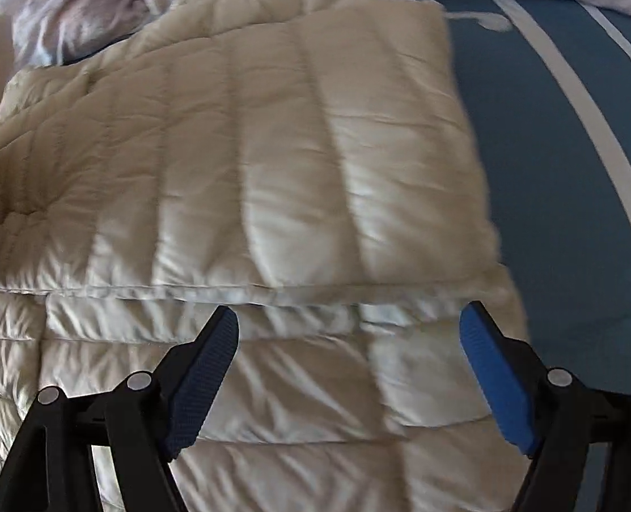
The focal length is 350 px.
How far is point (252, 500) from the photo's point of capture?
9.5 centimetres

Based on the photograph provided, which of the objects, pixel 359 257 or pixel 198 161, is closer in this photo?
pixel 359 257

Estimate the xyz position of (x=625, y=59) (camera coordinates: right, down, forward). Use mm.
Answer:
(276, -169, 179)

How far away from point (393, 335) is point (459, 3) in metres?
0.289

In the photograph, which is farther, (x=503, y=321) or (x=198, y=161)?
(x=198, y=161)

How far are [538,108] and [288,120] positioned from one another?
0.161 metres

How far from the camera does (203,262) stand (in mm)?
138

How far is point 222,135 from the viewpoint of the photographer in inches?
6.67

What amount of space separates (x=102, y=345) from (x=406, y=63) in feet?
0.676

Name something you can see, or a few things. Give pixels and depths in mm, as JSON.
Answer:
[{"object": "jacket", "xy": [237, 144], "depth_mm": 165}]

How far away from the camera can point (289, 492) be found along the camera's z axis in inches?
3.74

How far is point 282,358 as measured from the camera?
115 millimetres

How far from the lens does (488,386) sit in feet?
0.273

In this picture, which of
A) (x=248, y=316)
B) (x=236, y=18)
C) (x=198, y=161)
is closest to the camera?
(x=248, y=316)

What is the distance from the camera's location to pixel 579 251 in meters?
0.144

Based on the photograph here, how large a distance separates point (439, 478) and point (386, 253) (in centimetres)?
8.2

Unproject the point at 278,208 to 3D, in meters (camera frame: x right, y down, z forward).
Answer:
(-0.016, -0.019, 0.143)

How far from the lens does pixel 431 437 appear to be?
0.095 metres
